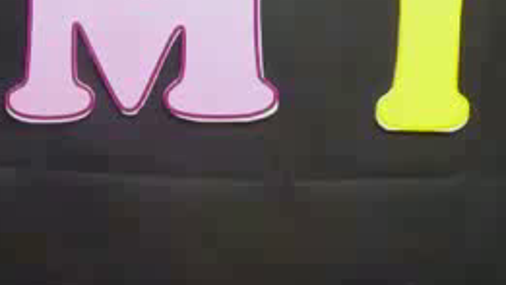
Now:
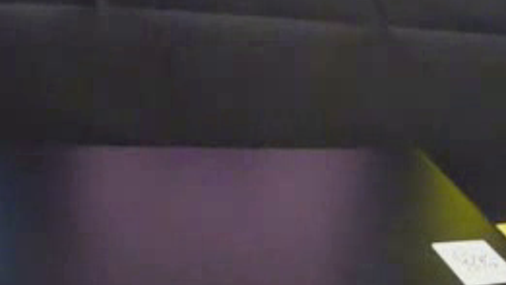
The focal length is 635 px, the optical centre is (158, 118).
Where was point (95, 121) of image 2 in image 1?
[35, 260]
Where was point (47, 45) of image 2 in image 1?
out of view
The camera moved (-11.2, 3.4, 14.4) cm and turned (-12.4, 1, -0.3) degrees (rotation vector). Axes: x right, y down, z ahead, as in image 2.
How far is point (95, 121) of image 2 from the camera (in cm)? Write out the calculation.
Same point in image 1: (35, 260)
Lens distortion: too large to triangulate
Estimated depth ~ 71.2 cm
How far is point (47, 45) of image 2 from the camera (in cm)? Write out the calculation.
Same point in image 1: out of view, so can't triangulate
Estimated depth ~ 68.1 cm
